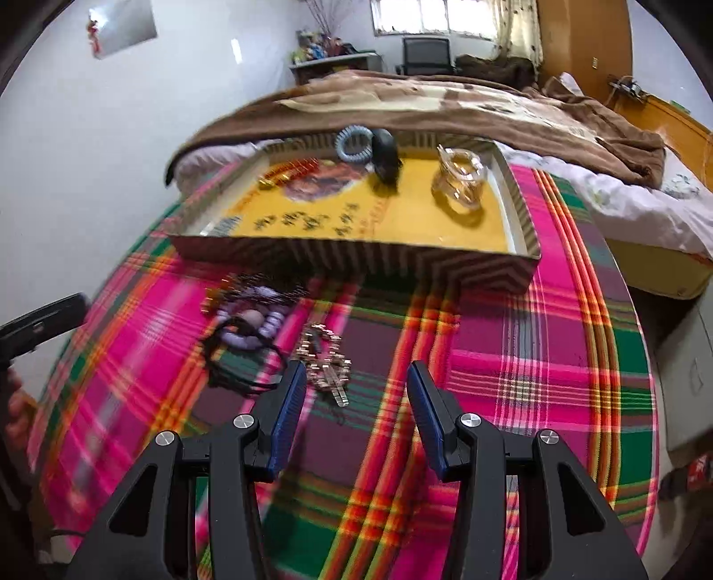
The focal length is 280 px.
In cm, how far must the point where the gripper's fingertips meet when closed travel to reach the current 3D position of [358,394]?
2.0

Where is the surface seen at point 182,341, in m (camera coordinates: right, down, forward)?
(-0.132, 0.032, 0.181)

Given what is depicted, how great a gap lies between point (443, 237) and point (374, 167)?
0.134m

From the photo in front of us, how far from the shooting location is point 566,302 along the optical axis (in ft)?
0.513

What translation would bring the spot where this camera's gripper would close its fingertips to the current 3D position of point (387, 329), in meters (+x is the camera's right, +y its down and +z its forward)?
(0.019, -0.018, 0.037)

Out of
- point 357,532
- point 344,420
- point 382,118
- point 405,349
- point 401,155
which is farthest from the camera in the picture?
point 382,118

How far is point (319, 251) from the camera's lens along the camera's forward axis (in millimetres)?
186

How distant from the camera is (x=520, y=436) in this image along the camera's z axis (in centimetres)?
7.0

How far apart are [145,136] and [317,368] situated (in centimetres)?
155.0

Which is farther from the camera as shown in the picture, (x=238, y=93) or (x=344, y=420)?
(x=238, y=93)

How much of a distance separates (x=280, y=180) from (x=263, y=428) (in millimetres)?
308

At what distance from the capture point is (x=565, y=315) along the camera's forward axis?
15.0cm

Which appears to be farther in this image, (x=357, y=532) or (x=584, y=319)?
(x=584, y=319)

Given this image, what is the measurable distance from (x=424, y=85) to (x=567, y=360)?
1341 millimetres

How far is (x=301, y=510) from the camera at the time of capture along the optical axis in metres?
0.104

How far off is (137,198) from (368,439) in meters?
1.511

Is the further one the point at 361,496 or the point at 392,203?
the point at 392,203

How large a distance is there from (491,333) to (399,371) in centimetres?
6.2

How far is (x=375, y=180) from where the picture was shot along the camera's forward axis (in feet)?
0.917

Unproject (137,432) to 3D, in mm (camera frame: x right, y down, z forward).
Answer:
(-155, 95, 132)

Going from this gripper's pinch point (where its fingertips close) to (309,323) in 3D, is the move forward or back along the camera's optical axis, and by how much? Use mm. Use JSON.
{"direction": "forward", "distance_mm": 48}

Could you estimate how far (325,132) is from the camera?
570 mm

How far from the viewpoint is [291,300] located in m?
0.187

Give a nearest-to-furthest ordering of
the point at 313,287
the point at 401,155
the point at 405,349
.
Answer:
the point at 405,349
the point at 313,287
the point at 401,155

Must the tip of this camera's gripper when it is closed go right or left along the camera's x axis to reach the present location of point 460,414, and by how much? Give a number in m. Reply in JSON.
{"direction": "right", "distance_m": 0.034}

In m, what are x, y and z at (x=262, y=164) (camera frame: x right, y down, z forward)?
(-0.136, -0.198, 0.354)

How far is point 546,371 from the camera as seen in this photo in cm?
13.0
